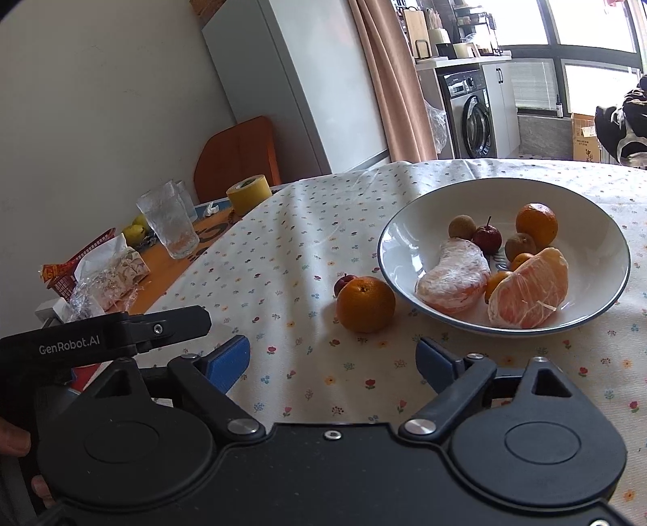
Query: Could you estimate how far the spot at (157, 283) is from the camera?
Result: From the viewpoint of this photo, the spot at (157, 283) is 41.7 cm away.
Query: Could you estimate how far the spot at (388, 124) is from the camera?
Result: From the viewpoint of this photo, the spot at (388, 124) is 109.3 cm away.
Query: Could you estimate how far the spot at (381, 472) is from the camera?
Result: From the viewpoint of this photo, the spot at (381, 472) is 4.4 cm away.
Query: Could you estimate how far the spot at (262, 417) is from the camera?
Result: From the viewpoint of this photo, the spot at (262, 417) is 18.0 cm away.
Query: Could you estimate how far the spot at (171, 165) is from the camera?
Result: From the viewpoint of this photo, the spot at (171, 165) is 111.3 cm away.
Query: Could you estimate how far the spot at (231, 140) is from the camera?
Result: From the viewpoint of this photo, the spot at (231, 140) is 112.7 cm away.
